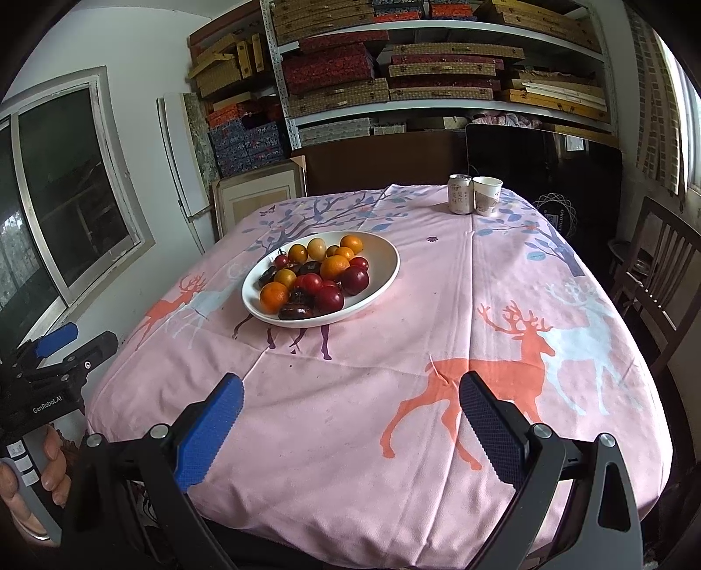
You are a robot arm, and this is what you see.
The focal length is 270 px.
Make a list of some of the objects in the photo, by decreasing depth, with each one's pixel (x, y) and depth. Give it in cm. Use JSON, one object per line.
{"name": "metal beverage can", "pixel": [460, 189], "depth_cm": 55.5}
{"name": "white paper cup", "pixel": [487, 190], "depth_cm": 52.0}
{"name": "orange fruit", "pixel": [298, 253], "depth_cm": 47.7}
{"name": "red cherry tomato", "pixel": [281, 260], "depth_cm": 47.3}
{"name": "orange fruit", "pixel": [354, 242], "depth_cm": 46.9}
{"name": "white plate", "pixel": [383, 258], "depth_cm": 44.3}
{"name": "orange fruit", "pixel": [286, 276], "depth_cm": 41.5}
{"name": "orange fruit", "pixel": [331, 267], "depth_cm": 40.2}
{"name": "red cherry tomato", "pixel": [313, 283], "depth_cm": 37.8}
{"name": "orange fruit", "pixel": [274, 294], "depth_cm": 37.6}

